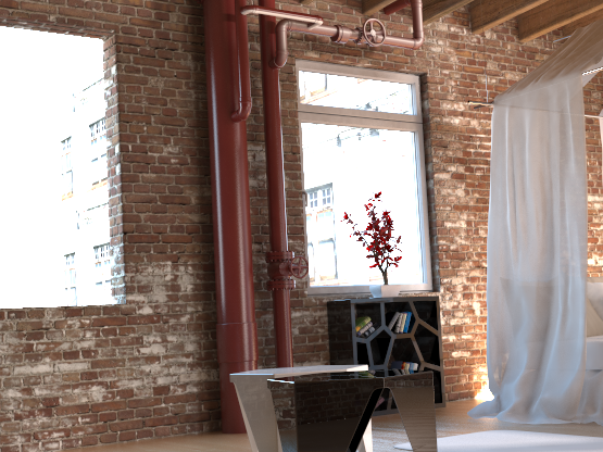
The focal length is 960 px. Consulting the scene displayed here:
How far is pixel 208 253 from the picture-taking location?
21.6ft

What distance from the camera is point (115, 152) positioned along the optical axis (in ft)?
20.9

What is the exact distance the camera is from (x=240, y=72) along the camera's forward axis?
636 cm

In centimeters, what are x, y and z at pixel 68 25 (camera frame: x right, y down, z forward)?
(-150, -129, 626)

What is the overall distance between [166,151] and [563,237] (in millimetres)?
2664

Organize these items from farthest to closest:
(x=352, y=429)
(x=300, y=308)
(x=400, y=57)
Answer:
(x=400, y=57), (x=300, y=308), (x=352, y=429)

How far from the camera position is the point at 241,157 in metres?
6.46

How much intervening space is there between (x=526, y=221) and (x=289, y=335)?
177 cm

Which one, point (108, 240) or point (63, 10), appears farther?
point (108, 240)

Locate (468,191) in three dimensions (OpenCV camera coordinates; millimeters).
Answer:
(1401, -285, 7990)

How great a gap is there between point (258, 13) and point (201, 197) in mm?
1464

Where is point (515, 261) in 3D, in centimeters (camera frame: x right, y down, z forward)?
(138, 23, 613)

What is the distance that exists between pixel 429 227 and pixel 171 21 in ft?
8.81

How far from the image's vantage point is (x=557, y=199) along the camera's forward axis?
597 centimetres

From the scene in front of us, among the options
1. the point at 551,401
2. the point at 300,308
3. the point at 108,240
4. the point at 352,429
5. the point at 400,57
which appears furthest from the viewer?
the point at 108,240

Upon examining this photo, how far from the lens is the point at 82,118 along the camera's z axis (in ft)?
119

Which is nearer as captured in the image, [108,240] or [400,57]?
[400,57]

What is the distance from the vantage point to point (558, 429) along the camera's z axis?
5416 mm

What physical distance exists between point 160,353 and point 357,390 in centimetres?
328

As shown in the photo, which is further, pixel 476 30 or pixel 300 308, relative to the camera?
pixel 476 30

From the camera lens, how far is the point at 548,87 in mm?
5997

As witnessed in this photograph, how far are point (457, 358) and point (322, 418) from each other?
15.3 feet

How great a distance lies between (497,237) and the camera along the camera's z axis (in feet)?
20.5
